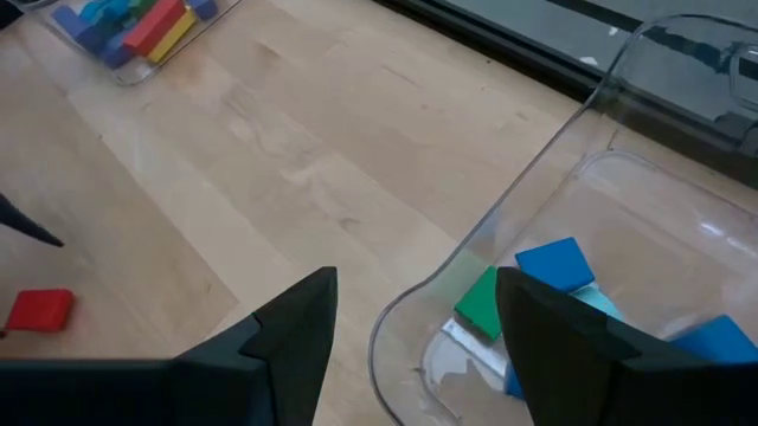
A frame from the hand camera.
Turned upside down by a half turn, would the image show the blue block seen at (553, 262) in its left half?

Yes.

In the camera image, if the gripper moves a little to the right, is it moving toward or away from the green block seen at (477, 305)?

Toward.

